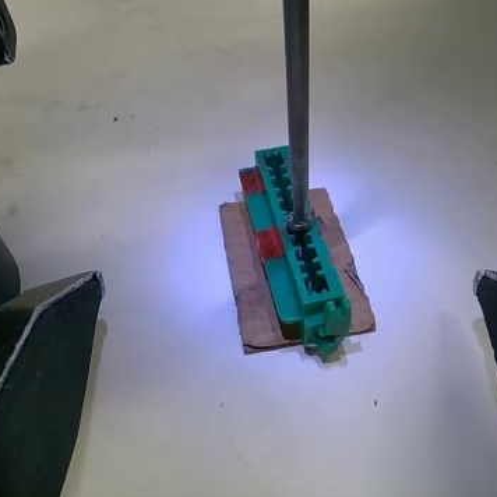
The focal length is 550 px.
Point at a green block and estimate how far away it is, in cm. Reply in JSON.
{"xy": [312, 302], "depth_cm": 10.1}
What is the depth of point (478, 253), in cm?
11.6
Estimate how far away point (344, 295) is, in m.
0.10
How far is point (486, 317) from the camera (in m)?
0.10
